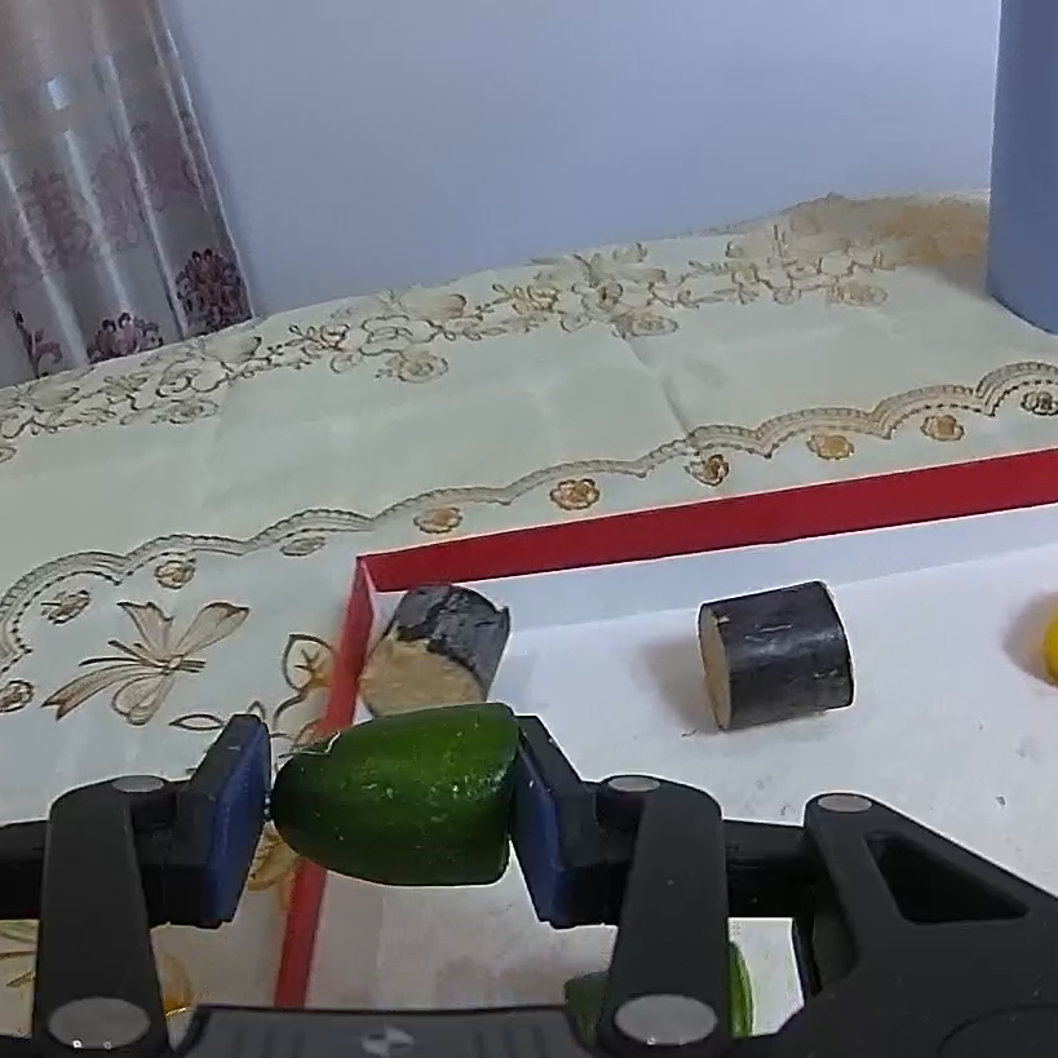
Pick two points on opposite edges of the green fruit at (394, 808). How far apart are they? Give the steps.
Actual span ≈ 2.4 cm
Edge pixels: (394, 715), (394, 884)
Span in the image = 884 - 715 = 169 px
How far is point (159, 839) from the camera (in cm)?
9.5
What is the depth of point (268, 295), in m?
1.32
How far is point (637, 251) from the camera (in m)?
0.57
